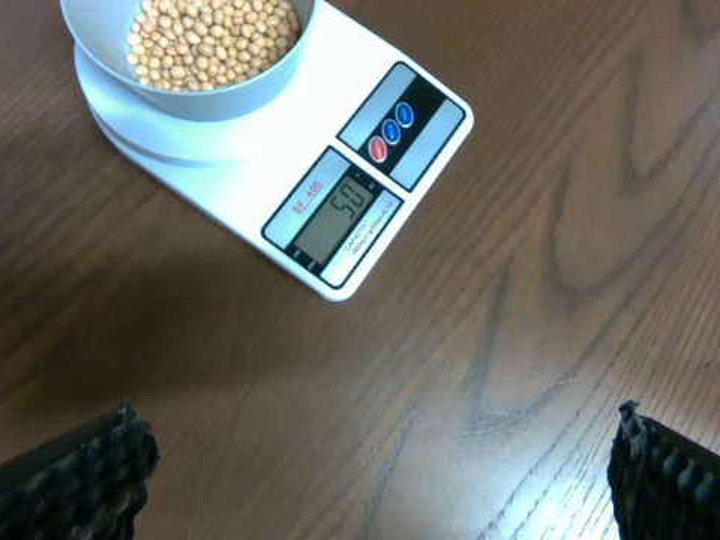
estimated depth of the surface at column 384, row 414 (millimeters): 276
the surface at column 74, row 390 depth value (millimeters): 269
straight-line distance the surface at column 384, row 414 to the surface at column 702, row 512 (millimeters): 214
